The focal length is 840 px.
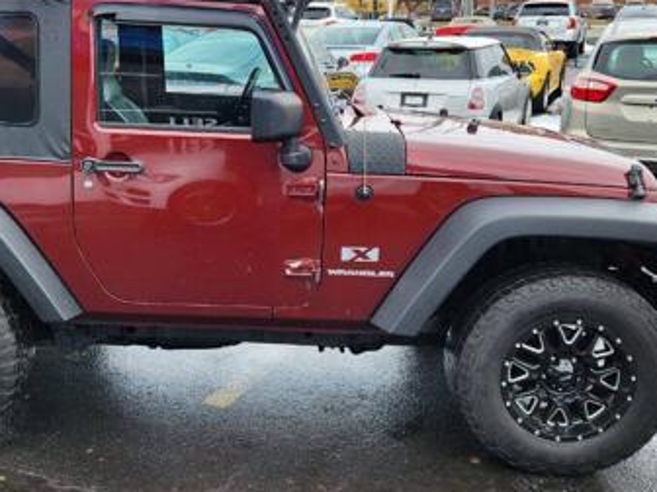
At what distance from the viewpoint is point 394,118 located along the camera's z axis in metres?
4.13

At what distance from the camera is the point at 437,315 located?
3751 mm

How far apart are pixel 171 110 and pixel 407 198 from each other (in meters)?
1.01

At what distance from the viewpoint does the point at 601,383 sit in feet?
11.7

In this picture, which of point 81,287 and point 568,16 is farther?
point 568,16

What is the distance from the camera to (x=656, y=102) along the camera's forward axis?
845cm

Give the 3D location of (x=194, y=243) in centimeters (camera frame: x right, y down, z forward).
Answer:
(-53, -1, 332)

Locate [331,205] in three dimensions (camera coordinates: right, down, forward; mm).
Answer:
(7, -159, 3345)

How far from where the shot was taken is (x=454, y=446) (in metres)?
3.84

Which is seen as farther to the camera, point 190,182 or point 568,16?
point 568,16

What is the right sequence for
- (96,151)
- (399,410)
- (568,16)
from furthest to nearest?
1. (568,16)
2. (399,410)
3. (96,151)

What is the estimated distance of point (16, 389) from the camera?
3.40 metres

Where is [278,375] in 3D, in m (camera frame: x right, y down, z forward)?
(-0.27, 0.68, 4.47)

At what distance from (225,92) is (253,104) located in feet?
1.20

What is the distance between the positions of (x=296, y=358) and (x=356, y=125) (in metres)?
1.54

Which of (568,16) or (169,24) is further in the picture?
(568,16)

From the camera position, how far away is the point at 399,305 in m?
3.43

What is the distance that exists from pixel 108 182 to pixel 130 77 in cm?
44

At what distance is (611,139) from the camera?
8.71 meters

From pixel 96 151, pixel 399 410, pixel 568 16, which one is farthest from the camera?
pixel 568 16

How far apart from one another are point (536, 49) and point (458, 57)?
5.38 m

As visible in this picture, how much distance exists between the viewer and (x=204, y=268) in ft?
11.0

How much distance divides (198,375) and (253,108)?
183 centimetres
